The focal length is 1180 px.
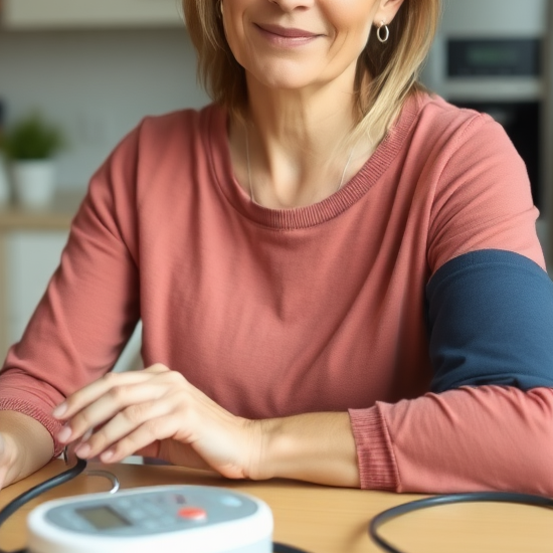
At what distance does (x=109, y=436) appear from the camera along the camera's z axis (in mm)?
901

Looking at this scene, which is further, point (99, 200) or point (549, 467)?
point (99, 200)

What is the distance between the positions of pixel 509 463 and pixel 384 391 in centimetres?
28

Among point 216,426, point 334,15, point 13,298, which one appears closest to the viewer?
point 216,426

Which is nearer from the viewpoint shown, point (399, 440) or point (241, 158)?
point (399, 440)

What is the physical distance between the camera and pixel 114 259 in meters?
1.36

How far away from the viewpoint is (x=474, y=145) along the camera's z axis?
4.08ft

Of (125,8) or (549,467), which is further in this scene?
(125,8)

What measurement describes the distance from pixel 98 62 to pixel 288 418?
2670 millimetres

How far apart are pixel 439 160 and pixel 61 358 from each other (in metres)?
0.46

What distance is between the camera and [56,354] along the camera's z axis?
1272 mm

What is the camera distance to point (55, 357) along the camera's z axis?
4.17ft

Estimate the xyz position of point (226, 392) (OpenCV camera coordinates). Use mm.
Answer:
(-54, 126, 1293)

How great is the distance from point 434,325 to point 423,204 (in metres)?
0.15

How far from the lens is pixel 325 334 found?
49.8 inches

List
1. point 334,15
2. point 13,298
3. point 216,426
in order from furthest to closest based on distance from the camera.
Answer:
point 13,298, point 334,15, point 216,426

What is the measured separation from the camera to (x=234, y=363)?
4.22 ft

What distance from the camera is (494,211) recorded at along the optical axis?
3.85 feet

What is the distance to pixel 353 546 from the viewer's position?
837 mm

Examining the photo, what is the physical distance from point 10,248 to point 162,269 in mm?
1689

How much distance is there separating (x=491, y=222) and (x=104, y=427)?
46 centimetres

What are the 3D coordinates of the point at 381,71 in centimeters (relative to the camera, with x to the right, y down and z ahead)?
(13, -24, 140)

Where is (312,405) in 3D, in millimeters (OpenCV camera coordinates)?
(38, 136, 1258)
